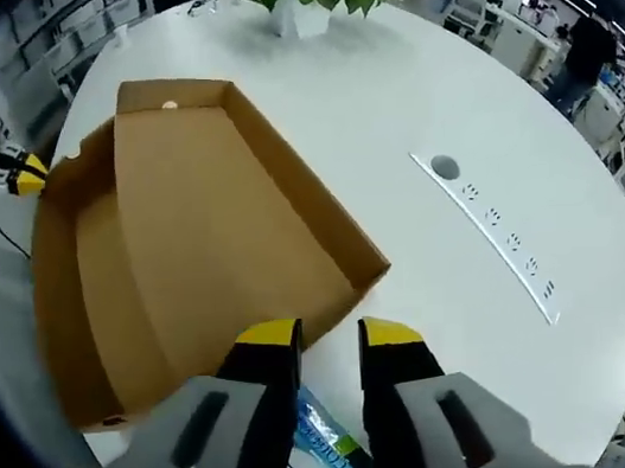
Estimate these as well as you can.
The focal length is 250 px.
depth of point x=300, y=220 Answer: 22.2cm
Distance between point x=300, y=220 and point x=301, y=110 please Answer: 18.1cm
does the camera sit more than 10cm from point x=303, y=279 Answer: yes
